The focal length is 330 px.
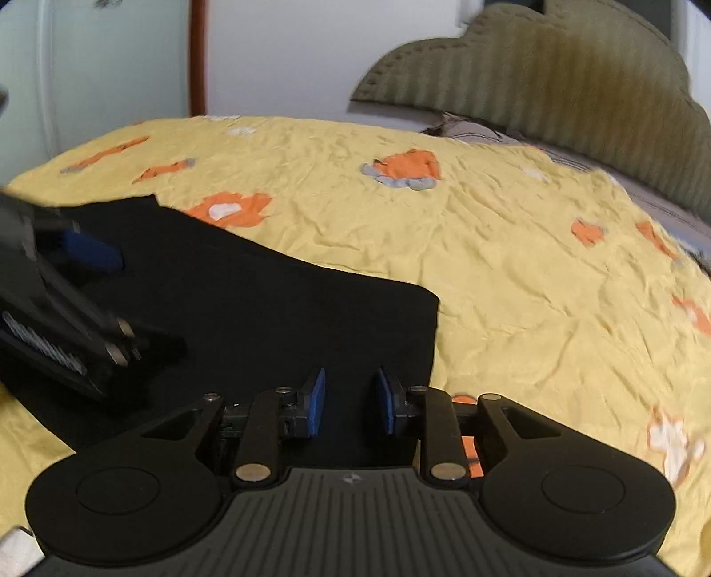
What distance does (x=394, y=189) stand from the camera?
35.8 cm

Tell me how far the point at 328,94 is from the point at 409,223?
48.08 inches

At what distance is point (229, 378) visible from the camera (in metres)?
0.14

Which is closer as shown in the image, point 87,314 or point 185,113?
point 87,314

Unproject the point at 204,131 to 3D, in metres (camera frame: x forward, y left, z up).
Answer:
(0.568, 0.306, 0.351)

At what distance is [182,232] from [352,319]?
0.16m

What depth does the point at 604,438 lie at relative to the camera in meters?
0.14

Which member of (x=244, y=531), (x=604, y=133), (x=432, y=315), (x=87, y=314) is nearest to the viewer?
(x=244, y=531)

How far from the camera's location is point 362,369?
0.15 m

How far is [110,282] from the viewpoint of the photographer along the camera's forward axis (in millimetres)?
187

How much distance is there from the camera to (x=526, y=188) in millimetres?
430

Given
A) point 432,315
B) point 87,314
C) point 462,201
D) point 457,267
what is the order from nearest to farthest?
point 87,314 → point 432,315 → point 457,267 → point 462,201

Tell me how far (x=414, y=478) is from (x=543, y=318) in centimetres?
20.1

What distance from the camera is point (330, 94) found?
1.20 m

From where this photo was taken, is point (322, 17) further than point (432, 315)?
Yes

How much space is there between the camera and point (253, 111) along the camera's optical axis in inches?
51.36

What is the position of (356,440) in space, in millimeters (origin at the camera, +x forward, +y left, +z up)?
(128, -1, -57)

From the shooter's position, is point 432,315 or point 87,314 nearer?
point 87,314

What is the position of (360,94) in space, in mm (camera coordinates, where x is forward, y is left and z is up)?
(1156, -28, 839)

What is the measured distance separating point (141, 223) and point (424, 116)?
4.081 feet

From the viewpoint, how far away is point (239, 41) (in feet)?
3.57

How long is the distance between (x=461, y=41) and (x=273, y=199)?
1183mm

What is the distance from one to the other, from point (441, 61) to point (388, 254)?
1.20m
